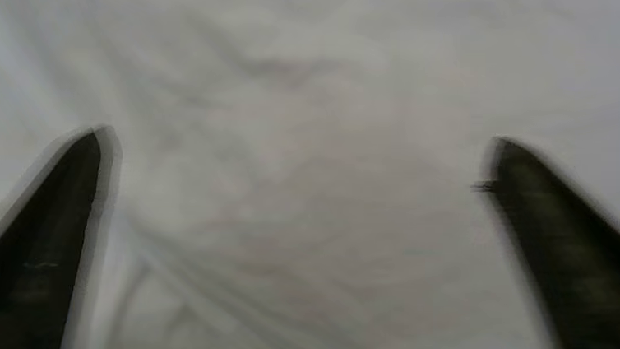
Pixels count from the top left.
> Find the real distance, not the image one, between the duvet near (275,41) and the spot at pixel (164,95). I need it in cm. Answer in JSON.
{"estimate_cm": 5.9}
> Find the real distance, not the image one, between the spot at pixel (504,336) and the spot at pixel (113,224). I need it in cm. Answer in JSON.
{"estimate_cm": 18.8}
> Find the real distance, not the image one, between the spot at pixel (266,48) and the spot at pixel (307,95). I need it in cm. Answer in JSON.
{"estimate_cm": 2.9}
> Find the real distance, not the image one, between the spot at pixel (464,246) and the spot at pixel (201,58). I need it in cm. Answer in JSON.
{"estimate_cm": 14.3}
> I'd like the distance from the camera to the duvet near (275,41). I need it in cm. Answer in JSON.
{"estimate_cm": 23.6}
> Tell me how far into the scene the spot at pixel (164,95) sits, measured from the camera. I need it in cm. Answer in JSON.
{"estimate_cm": 24.8}
> What is the depth value of the spot at pixel (307,95) in cm? Answer in JSON.
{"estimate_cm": 23.4}
